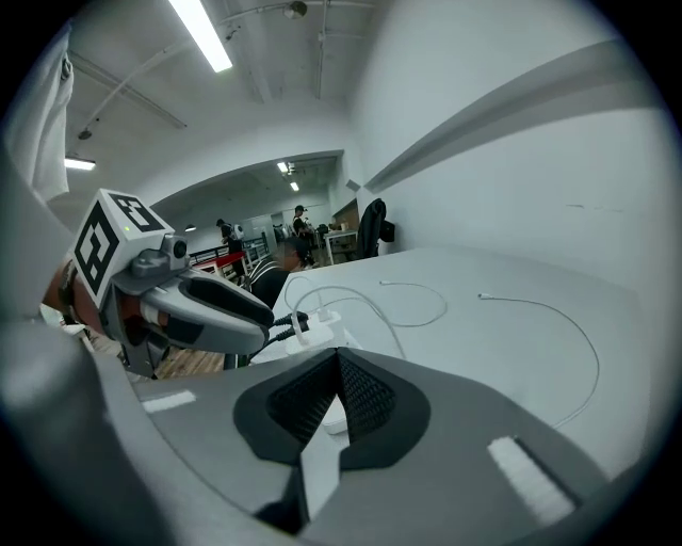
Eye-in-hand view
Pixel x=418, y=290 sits 0.4m from the camera.
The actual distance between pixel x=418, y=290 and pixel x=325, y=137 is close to 2.8m.
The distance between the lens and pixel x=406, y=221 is 1.7m.
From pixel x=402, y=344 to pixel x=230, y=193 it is 6.1m.
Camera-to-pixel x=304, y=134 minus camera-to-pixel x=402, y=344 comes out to 1.8m.
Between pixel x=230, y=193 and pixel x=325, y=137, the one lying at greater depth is pixel x=230, y=193.
